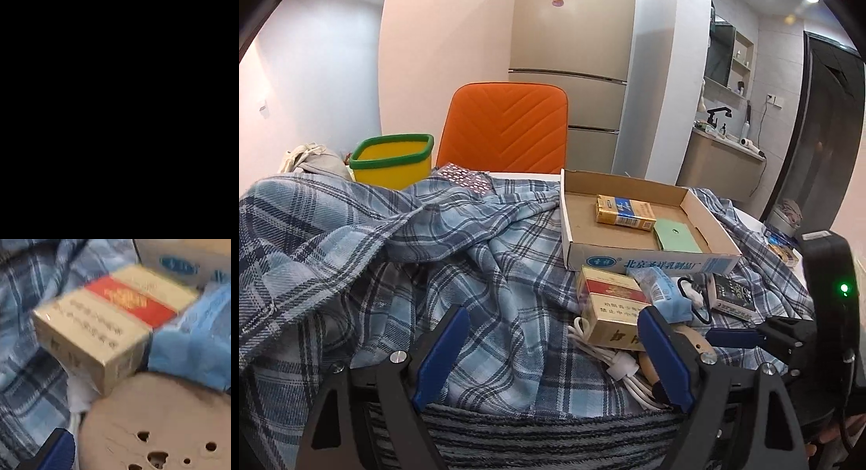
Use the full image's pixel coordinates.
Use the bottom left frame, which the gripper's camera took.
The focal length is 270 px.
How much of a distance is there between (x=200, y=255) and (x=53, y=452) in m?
0.143

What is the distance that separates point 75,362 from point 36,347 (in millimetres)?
70

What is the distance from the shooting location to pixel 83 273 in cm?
21.2

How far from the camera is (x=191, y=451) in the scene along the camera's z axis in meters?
0.109

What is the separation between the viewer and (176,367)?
0.126m

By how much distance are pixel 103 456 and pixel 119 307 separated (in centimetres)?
7.5

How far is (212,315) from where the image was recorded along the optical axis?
12.2 cm

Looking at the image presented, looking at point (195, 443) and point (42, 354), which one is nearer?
point (195, 443)

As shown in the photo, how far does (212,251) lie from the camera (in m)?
0.153

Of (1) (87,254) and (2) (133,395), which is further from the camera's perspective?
(1) (87,254)

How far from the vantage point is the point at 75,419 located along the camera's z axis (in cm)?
14.1

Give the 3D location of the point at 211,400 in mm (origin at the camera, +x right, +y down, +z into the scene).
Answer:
(44, 22, 120)

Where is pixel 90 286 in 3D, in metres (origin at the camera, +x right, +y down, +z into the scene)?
(-0.016, -0.040, 0.159)

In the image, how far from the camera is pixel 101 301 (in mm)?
146

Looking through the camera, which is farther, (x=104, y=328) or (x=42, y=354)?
(x=42, y=354)

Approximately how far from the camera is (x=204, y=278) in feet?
0.580

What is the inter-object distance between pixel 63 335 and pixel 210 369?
0.069 meters
